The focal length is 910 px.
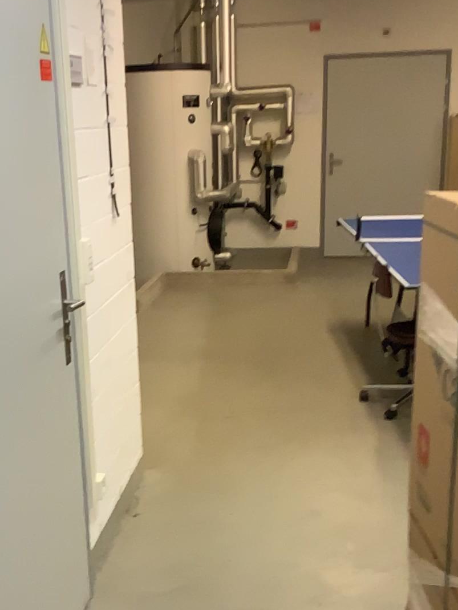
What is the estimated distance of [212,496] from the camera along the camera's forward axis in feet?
12.0

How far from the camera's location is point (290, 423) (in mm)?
4483

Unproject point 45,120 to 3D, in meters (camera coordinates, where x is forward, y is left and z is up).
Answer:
(2.44, 0.49, 0.49)

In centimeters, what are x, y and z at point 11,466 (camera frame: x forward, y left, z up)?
(213, 52, -39)

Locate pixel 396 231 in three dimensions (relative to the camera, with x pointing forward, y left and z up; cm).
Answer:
(488, -88, 38)

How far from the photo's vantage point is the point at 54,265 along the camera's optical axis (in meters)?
2.46

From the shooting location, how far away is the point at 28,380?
2.25 meters

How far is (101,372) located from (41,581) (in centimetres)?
89

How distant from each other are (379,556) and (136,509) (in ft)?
3.24

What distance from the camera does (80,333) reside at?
2.72 metres

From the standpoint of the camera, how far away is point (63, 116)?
2645 millimetres

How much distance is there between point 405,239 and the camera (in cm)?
485

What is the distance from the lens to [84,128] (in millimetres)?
2795

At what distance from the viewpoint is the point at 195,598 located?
287 centimetres
